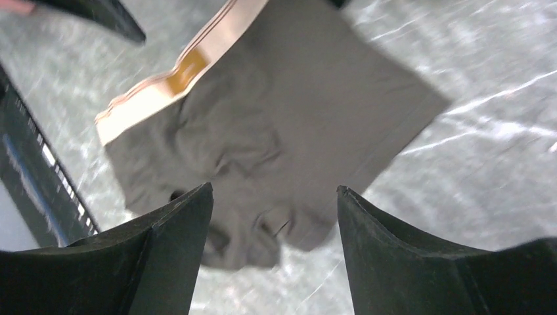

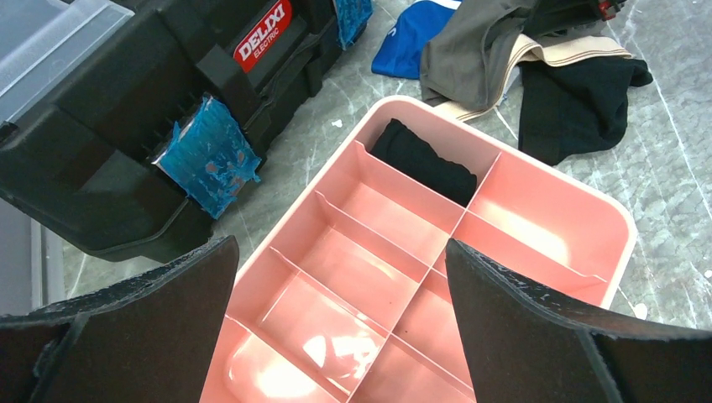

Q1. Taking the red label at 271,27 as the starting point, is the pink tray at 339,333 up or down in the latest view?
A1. down

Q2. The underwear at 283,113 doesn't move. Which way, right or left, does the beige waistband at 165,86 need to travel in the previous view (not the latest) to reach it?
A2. right

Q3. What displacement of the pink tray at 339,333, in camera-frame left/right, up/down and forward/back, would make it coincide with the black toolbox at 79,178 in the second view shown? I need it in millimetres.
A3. 144 left, 133 up and 124 back

